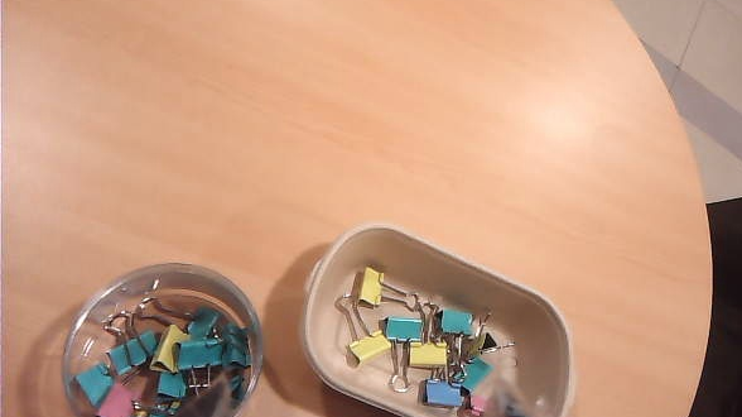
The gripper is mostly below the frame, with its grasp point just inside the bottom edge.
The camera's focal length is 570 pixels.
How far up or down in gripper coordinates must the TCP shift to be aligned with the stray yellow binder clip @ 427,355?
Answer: It's 22.3 centimeters down in the gripper's frame.
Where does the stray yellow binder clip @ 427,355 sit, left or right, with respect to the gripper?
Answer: Should be right.
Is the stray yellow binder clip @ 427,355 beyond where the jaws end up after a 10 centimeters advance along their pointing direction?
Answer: yep
